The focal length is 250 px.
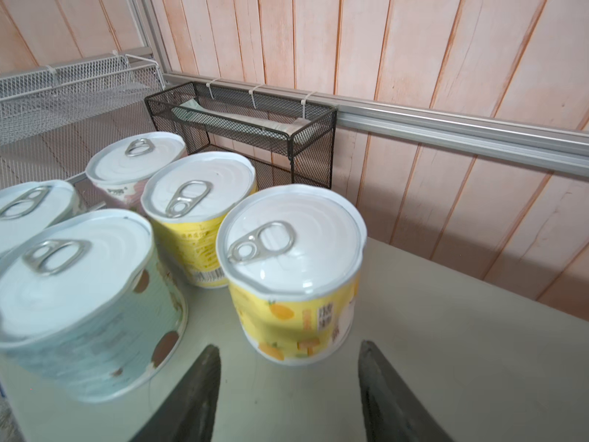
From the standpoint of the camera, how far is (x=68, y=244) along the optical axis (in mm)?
125

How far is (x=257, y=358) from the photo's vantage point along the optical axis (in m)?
0.14

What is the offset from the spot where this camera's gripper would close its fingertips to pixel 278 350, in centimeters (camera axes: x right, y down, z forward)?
(-0.3, 1.4, 3.4)

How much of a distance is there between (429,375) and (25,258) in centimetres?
21.6

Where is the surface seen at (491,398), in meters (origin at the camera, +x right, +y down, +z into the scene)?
(0.096, 0.080, 0.126)

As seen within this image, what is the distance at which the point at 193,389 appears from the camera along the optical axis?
7.0cm

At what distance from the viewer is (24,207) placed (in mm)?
152

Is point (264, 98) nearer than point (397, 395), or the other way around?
point (397, 395)

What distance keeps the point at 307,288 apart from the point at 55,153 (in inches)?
24.42

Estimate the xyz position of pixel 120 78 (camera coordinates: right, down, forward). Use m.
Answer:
(-0.314, -0.241, 0.427)

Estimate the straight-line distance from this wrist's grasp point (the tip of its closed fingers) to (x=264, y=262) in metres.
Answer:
0.04

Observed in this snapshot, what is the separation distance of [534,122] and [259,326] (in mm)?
360

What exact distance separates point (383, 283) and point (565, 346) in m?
0.10

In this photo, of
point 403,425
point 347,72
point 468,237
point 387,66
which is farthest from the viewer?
point 468,237

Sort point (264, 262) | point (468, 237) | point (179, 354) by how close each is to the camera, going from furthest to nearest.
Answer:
point (468, 237) > point (179, 354) > point (264, 262)

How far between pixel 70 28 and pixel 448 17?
608 mm

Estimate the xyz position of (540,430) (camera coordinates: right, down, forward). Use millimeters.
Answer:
(110, 87, 117)

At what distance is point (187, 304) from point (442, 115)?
1.109 ft

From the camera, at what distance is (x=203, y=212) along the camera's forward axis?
0.469 ft

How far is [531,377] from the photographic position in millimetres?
132

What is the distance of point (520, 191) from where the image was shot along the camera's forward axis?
324mm

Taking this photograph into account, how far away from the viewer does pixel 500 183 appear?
0.33 metres

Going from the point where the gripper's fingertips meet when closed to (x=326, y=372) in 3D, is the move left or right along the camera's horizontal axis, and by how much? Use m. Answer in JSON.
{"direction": "right", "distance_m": 0.022}

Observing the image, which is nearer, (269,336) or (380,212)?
(269,336)

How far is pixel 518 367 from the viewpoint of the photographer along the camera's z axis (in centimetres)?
13.5

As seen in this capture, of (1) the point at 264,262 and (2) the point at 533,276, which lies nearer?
(1) the point at 264,262

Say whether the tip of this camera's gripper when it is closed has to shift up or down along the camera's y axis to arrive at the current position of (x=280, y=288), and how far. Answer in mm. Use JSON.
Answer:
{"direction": "up", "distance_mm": 22}
